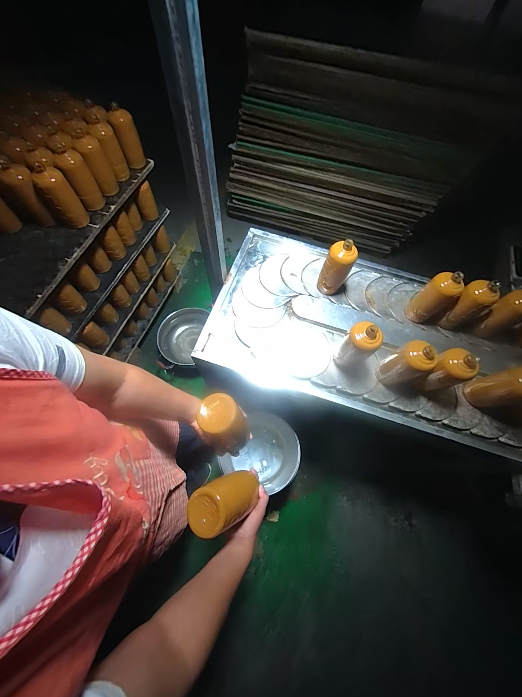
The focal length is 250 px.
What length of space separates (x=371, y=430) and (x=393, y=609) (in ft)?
2.288

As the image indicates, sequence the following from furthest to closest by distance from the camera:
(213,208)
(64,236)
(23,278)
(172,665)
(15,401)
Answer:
(64,236)
(23,278)
(213,208)
(172,665)
(15,401)

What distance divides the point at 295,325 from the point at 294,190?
1134mm

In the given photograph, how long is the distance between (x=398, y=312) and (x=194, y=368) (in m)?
0.922

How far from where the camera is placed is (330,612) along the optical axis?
103.9cm

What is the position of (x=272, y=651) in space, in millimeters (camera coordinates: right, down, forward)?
(43, 1172, 960)

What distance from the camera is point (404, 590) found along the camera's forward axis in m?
1.051

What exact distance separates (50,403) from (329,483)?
126.1cm

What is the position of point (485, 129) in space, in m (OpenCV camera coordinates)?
(0.949, -0.928, 1.051)

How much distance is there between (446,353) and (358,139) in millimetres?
1184

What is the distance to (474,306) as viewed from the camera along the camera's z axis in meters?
0.703

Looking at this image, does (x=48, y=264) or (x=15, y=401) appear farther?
(x=48, y=264)

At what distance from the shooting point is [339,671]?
91.5 centimetres

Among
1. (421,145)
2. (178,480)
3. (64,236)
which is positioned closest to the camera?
(178,480)

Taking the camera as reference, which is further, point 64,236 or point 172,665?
point 64,236

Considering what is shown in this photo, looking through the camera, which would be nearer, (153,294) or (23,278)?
(23,278)

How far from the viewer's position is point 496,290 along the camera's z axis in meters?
0.663

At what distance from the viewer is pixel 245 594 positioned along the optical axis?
1007 millimetres

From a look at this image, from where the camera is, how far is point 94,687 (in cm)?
20.9

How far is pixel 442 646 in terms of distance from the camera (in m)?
0.888

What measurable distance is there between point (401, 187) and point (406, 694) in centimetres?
211.9

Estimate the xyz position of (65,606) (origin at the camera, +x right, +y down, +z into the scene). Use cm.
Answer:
(-12.5, 16.5, 15.8)

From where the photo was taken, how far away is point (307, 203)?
155.8cm
